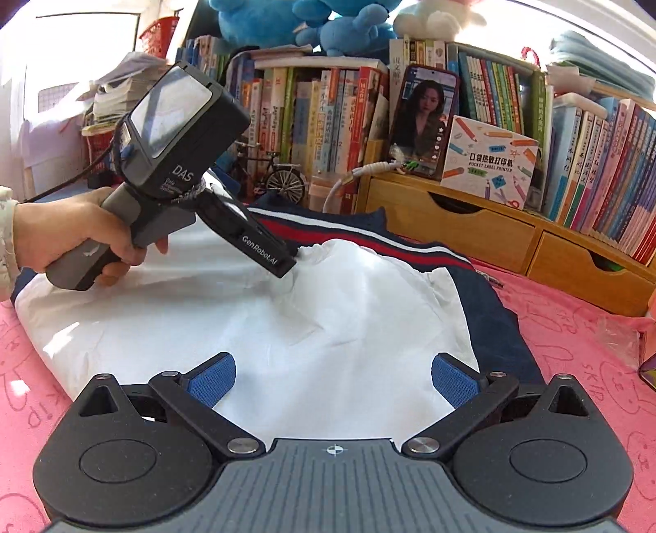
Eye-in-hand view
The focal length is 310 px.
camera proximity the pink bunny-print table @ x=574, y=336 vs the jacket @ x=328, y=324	The jacket.
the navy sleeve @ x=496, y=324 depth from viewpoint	20.3 centimeters.
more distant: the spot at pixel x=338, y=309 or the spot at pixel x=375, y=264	The spot at pixel x=375, y=264.
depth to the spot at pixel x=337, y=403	16.3 centimeters.
